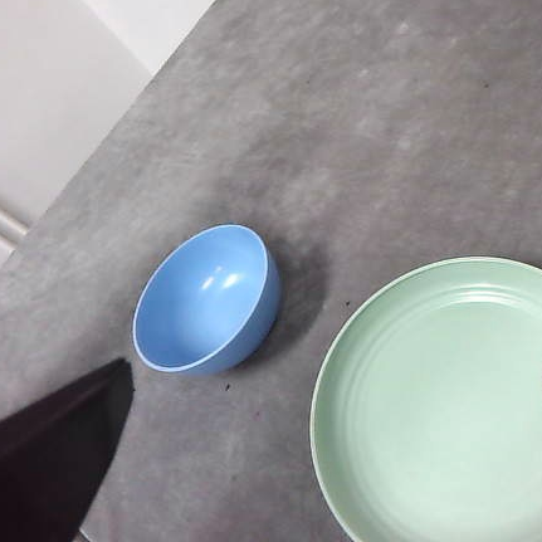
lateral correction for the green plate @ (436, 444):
right
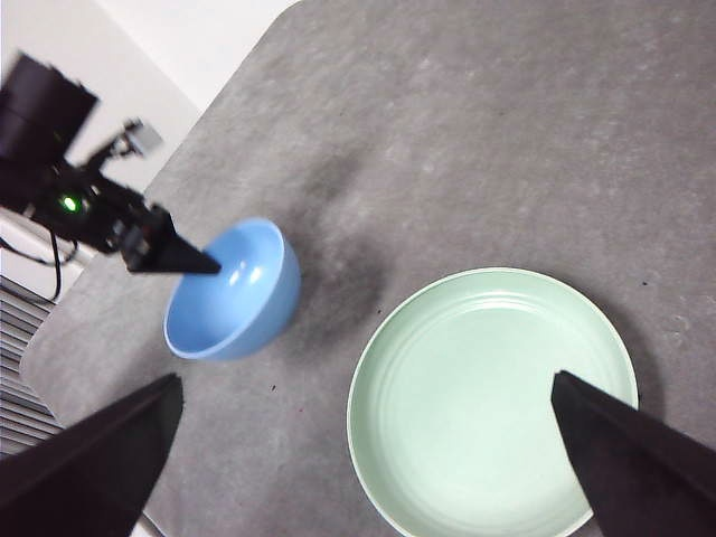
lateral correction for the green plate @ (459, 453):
right
